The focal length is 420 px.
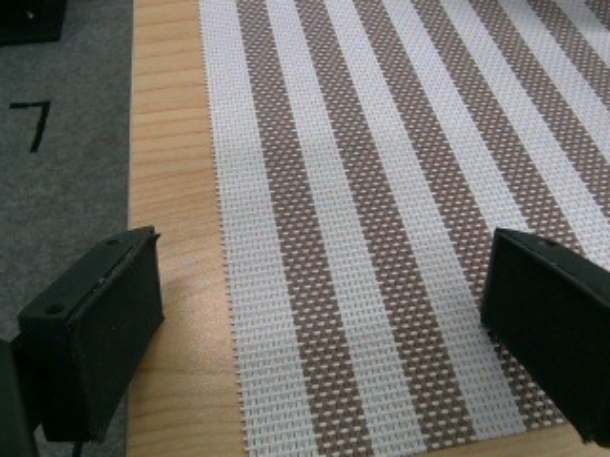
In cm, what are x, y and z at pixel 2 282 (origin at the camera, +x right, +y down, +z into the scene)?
(-58.6, 10.5, 77.0)

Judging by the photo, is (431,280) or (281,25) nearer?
(431,280)

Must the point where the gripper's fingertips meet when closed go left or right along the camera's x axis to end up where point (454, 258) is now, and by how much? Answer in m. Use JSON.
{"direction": "right", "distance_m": 0.035}

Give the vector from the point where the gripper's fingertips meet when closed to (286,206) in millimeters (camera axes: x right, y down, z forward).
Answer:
(-9, -14, 2)

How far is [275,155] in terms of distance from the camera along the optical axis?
0.124 m

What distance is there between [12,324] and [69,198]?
0.279m

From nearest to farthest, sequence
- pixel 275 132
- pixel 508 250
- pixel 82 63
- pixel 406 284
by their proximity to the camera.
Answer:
pixel 508 250 → pixel 406 284 → pixel 275 132 → pixel 82 63

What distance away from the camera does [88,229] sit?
835 mm

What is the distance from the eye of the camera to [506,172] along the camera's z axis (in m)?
0.125

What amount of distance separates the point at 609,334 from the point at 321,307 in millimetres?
57

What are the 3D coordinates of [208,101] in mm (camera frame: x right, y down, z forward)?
(-32, -41, 134)

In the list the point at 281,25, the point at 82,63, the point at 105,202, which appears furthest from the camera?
the point at 82,63

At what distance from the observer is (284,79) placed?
14.0cm

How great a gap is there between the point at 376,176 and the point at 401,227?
18 millimetres

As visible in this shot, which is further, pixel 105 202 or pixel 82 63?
pixel 82 63

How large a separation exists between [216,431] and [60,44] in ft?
4.408

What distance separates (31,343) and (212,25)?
13.1 cm

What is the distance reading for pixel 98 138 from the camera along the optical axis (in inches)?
37.55

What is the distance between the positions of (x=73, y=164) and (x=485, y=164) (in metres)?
0.988

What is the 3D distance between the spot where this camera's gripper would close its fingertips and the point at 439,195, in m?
0.038

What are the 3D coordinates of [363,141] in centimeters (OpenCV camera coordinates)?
(1.8, -2.7, 12.8)

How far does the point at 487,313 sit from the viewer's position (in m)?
0.100

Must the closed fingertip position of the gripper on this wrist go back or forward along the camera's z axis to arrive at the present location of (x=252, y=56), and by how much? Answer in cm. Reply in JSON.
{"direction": "forward", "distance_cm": 3.1}

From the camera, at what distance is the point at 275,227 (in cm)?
11.2

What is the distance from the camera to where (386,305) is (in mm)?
103

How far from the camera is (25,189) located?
877mm

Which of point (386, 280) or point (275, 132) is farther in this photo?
point (275, 132)
